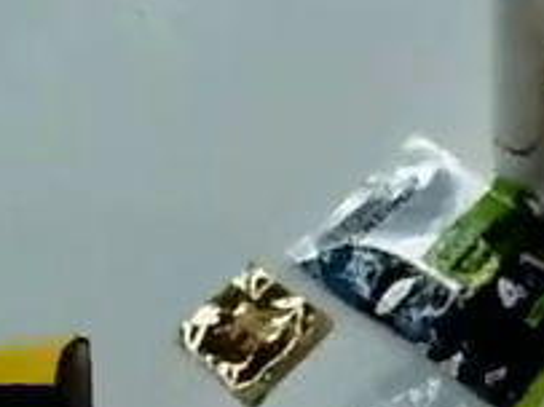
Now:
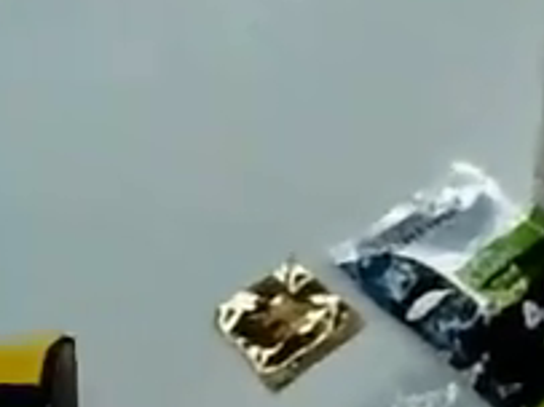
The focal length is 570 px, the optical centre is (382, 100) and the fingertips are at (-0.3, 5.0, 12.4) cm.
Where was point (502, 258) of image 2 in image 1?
[469, 236]
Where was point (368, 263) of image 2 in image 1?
[329, 258]
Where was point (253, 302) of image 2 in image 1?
[216, 315]
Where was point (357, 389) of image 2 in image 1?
[336, 395]
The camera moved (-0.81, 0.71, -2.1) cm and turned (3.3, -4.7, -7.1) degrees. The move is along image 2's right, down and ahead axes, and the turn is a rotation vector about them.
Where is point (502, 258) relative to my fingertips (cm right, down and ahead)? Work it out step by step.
In image 1: (469, 236)
Lens distortion: too large to triangulate
Depth by eye ≈ 31.2 cm
Right of the camera ≈ 6.9 cm
Down from the camera ≈ 9.1 cm
Offset = (right, down, depth) - fingertips = (6.9, 9.1, 31.2) - (-0.3, 5.0, 12.4) = (7.2, 4.1, 18.8) cm
Is that point where the fingertips would close? no
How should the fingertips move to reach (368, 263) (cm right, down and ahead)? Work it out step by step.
In image 1: (329, 258)
Lens distortion: small
Without the rotation = (329, 258) rotated by (-3.3, 4.7, 7.1) degrees = (354, 288)
Shift in y = 288 - 263 = 25 px
Pixels from centre = 288 - 100 = 188 px
Depth = (focal length · move down - pixels from centre · move ahead) / shift = (570 · 0.71 - 188 · (-2.1)) / 25 = (404.7 - (-394.8)) / 25 = 799.5 / 25 = 32.0 cm
Right of the camera ≈ -0.8 cm
Down from the camera ≈ 9.5 cm
Offset = (right, down, depth) - fingertips = (-0.8, 9.5, 32.0) - (-0.3, 5.0, 12.4) = (-0.5, 4.5, 19.6) cm
Is that point where the fingertips would close? no
